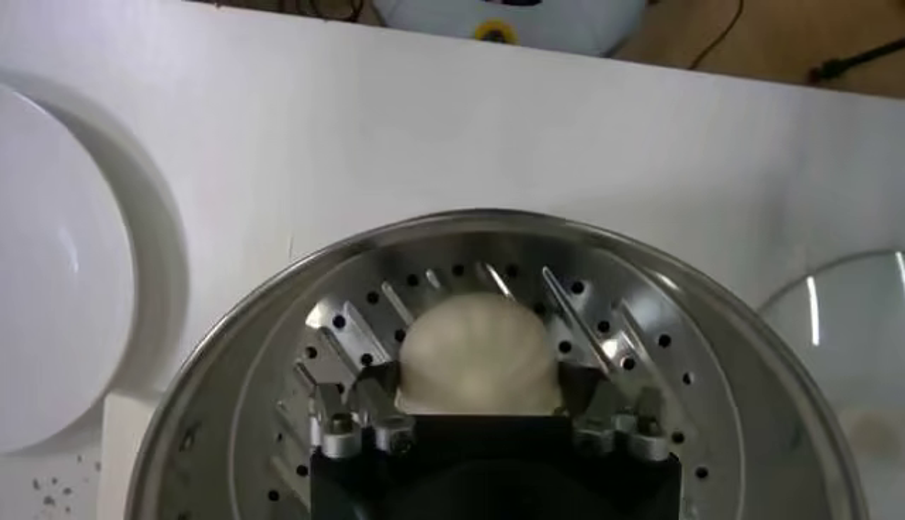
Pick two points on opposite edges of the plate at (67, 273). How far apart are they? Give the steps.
Real span ≈ 25.0 cm
Edge pixels: (67, 132), (67, 426)
Span in the image = 426 - 132 = 294 px
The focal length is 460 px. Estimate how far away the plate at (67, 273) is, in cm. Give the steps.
Depth = focal length × real span / span in the image = 460 × 25.0 / 294 = 39.1 cm
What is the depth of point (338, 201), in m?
0.388
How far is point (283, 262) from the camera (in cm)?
39.5
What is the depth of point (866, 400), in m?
0.391
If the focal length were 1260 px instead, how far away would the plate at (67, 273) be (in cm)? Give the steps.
Depth = focal length × real span / span in the image = 1260 × 25.0 / 294 = 107.1 cm
